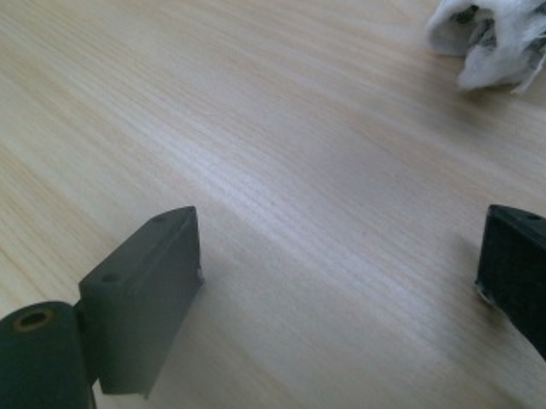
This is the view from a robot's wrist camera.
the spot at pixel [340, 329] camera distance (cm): 9.9
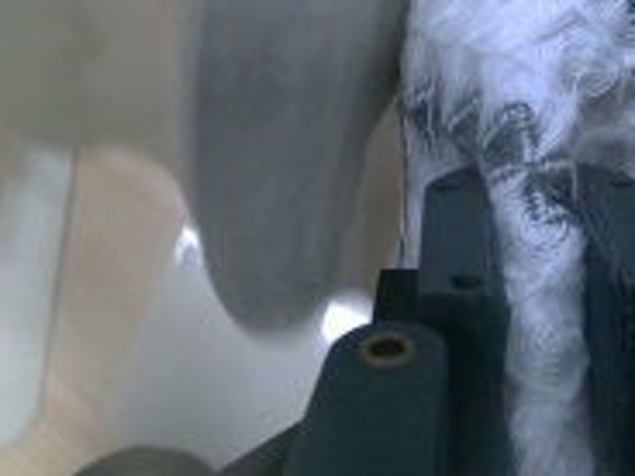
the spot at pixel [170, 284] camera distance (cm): 24.7
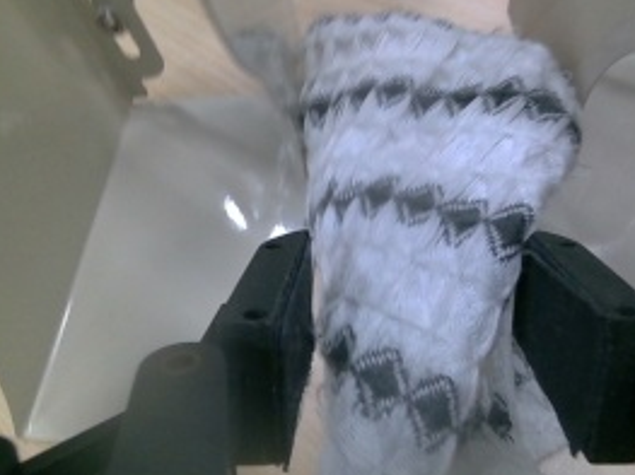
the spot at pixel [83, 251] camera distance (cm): 19.8
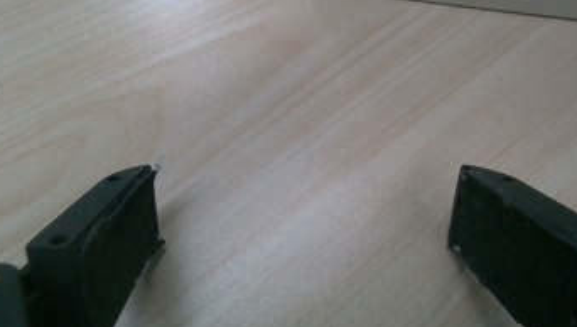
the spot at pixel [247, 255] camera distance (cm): 10.5
